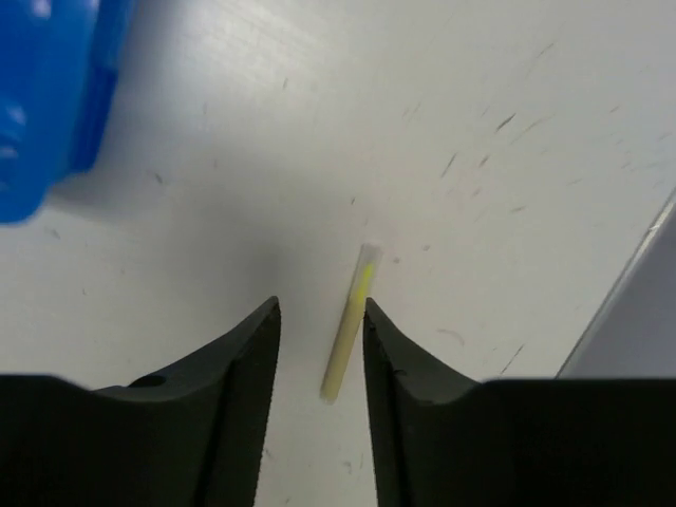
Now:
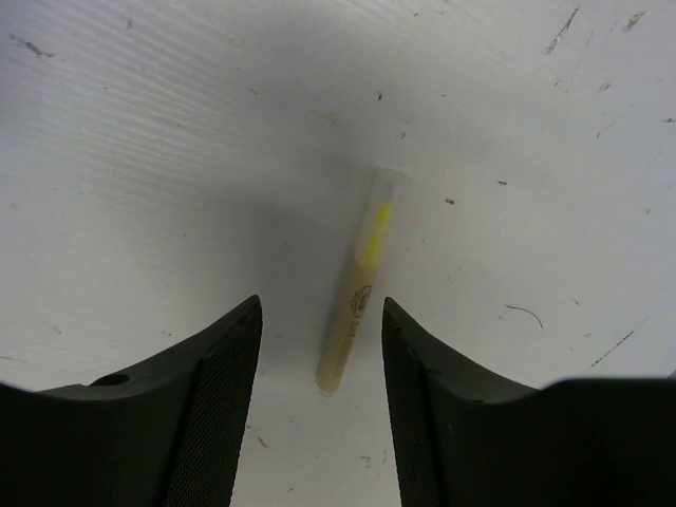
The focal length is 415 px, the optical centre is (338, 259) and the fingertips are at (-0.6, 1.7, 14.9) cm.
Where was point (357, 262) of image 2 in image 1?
[351, 303]
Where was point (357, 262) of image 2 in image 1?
[351, 303]
